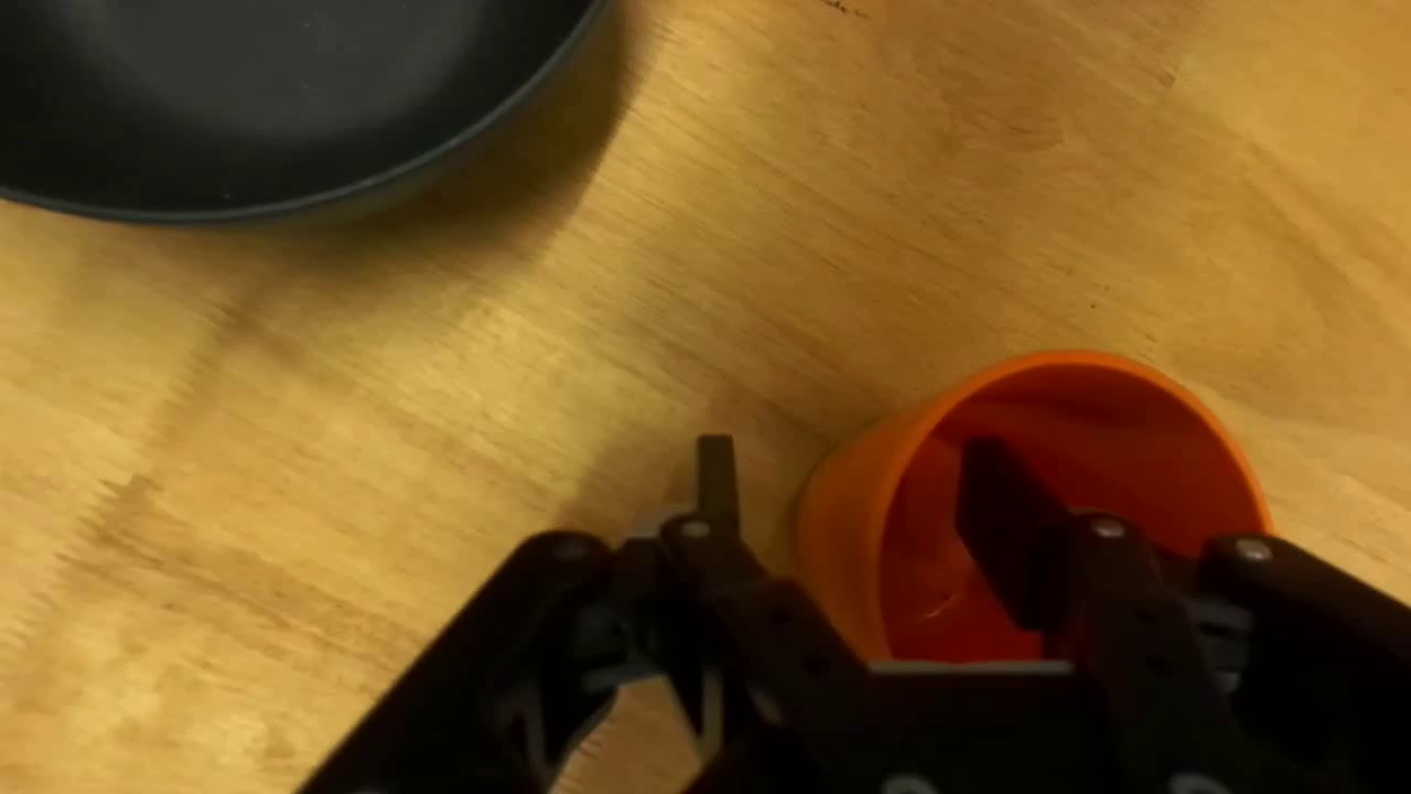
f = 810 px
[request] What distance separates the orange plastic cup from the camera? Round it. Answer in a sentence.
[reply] The camera is 17 cm from the orange plastic cup.
